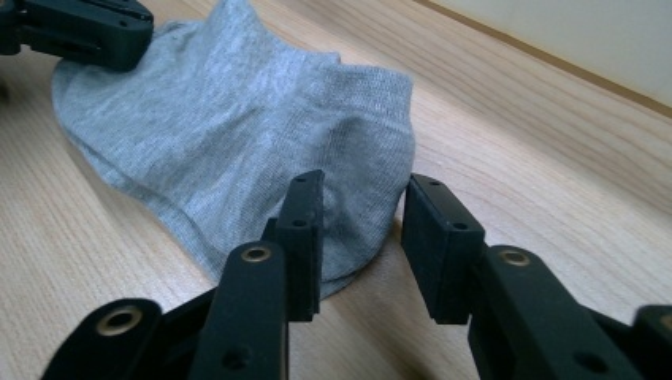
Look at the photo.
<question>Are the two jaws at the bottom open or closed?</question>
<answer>Open</answer>
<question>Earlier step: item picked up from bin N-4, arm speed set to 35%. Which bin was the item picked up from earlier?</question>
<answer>Bin N-4</answer>
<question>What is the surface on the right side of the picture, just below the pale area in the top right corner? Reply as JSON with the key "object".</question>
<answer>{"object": "light wood-grain tabletop"}</answer>
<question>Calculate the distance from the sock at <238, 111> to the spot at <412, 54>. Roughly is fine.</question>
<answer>approx. 0.08 metres</answer>
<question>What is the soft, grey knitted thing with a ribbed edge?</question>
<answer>It looks like a grey sock.</answer>
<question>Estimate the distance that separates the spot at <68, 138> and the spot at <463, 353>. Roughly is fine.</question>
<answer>approx. 0.17 metres</answer>
